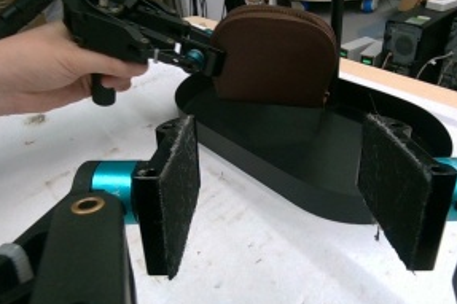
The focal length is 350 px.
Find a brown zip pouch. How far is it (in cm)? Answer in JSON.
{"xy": [276, 40], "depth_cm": 29.5}
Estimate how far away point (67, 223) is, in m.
0.066
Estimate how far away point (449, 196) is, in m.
0.074
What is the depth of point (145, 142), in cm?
37.0
